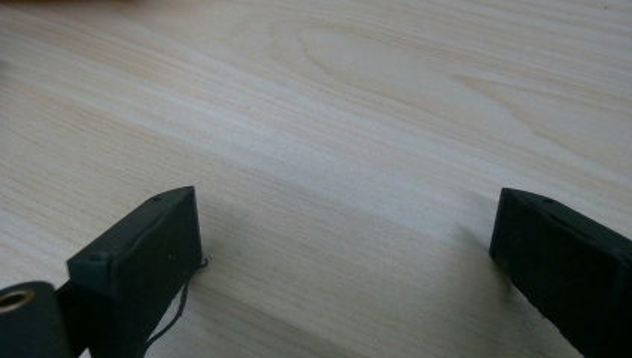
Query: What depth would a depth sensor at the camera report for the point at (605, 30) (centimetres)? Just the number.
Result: 14.3
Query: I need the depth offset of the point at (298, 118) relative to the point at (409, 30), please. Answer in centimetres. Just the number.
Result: -2.2
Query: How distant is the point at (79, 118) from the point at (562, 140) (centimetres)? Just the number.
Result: 18.0
